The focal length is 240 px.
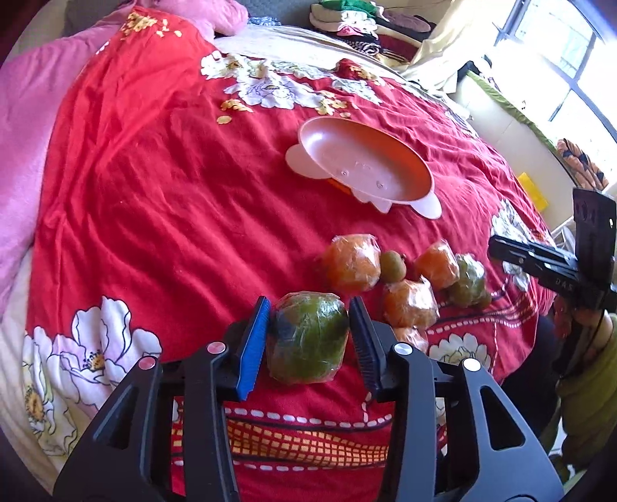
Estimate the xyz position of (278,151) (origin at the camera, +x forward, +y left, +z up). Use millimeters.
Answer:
(218, 28, 93)

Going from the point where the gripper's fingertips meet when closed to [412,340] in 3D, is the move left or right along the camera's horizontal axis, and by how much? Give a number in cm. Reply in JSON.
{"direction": "right", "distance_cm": 6.9}

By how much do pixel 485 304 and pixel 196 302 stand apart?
0.253 m

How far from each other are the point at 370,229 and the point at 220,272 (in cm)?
12.9

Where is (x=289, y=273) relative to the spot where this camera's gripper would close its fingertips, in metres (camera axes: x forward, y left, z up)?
(0.032, 0.013, 0.017)

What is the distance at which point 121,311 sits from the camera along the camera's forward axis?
11.1 centimetres

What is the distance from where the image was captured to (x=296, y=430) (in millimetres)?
106

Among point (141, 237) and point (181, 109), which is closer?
point (141, 237)

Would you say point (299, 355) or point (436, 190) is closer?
point (299, 355)

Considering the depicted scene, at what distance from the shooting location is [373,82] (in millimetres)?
415

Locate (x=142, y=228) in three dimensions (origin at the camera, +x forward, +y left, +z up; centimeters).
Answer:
(14.3, 12.1, 1.3)

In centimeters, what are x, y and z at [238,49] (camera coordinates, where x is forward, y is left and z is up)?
(51.1, 21.0, 59.6)

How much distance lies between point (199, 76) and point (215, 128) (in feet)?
0.683

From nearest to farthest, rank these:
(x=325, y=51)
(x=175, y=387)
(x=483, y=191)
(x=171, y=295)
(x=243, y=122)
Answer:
(x=175, y=387) < (x=171, y=295) < (x=243, y=122) < (x=483, y=191) < (x=325, y=51)

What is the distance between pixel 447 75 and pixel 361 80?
1.604 metres

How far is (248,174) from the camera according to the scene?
0.640 feet

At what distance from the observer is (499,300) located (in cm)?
20.5

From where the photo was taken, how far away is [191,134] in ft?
0.688

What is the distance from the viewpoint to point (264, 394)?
113 millimetres

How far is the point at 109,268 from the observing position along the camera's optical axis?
0.400 ft

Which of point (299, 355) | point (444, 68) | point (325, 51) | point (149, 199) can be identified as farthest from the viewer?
point (444, 68)

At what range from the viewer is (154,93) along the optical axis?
21.7 centimetres

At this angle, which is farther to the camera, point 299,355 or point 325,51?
point 325,51

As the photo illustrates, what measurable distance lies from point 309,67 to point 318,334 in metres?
0.607

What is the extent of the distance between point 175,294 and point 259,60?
53.0 cm

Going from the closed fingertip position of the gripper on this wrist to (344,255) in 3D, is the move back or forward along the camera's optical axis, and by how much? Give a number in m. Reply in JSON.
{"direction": "forward", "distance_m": 0.020}

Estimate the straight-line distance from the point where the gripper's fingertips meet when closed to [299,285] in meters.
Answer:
0.031
